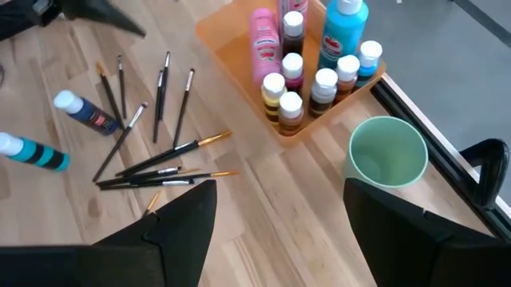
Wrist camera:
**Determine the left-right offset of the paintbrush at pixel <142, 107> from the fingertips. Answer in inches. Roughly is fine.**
9 inches to the left, more or less.

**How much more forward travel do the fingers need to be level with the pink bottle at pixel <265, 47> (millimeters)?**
341 millimeters more.

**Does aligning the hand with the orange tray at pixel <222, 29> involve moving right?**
nope

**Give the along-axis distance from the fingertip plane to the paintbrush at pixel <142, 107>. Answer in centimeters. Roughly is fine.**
About 34 centimeters, forward only.

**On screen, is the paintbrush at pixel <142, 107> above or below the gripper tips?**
The paintbrush at pixel <142, 107> appears above the gripper tips in the picture.

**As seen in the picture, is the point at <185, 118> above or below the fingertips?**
In the picture, the point at <185, 118> is above the fingertips.

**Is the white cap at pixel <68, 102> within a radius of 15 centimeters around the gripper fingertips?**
nope

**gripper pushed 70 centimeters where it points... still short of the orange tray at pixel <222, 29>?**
nope

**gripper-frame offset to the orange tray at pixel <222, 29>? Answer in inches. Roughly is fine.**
It's 3 inches to the left, 3 inches up and 16 inches forward in the gripper's frame.

